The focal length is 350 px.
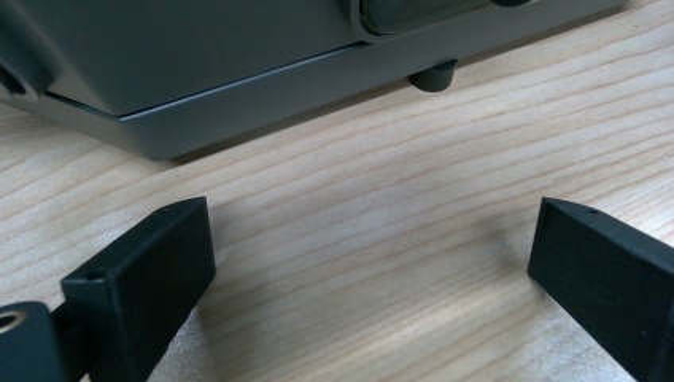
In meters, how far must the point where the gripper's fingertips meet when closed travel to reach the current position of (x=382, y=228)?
0.03

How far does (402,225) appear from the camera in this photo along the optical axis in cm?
13.6

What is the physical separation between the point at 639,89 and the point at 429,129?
10.9 cm

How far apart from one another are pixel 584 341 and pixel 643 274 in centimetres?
6.4

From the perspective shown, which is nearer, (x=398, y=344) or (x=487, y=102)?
(x=398, y=344)

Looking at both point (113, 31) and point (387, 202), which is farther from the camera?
point (387, 202)

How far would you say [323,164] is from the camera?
0.15 metres

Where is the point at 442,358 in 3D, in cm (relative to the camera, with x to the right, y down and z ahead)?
(3.5, 5.6, 11.5)

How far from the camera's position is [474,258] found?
0.13 metres

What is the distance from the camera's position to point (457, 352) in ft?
0.38

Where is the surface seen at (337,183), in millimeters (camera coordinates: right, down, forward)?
(0, -3, 144)

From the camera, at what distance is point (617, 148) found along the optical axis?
15.2cm

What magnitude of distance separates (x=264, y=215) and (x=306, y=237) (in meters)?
0.02

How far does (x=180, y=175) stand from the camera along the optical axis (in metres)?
0.14

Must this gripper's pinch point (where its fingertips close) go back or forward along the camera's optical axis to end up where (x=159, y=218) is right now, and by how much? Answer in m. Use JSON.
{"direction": "back", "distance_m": 0.033}

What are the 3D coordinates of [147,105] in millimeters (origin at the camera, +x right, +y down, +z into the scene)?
(-62, -28, 113)

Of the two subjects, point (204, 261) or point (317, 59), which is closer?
point (204, 261)

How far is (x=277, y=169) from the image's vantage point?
0.15m

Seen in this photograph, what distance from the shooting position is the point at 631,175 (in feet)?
0.48

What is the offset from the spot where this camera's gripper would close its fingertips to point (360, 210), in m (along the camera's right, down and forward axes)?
(0.000, 0.000, 0.025)

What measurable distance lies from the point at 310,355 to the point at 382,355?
2.4 cm

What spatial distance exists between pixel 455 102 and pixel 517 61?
0.05 meters

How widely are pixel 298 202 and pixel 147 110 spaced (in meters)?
0.06

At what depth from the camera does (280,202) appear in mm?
140

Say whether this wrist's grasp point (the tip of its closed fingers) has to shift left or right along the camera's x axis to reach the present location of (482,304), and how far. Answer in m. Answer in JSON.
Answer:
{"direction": "right", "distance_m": 0.042}
